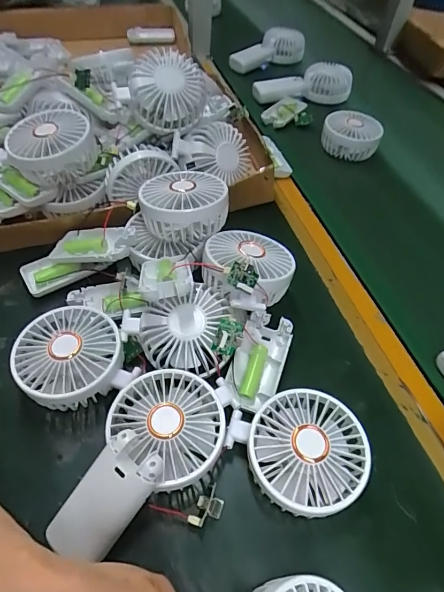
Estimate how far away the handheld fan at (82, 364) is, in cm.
34.1
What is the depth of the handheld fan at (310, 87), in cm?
70.1
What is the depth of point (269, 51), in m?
0.763
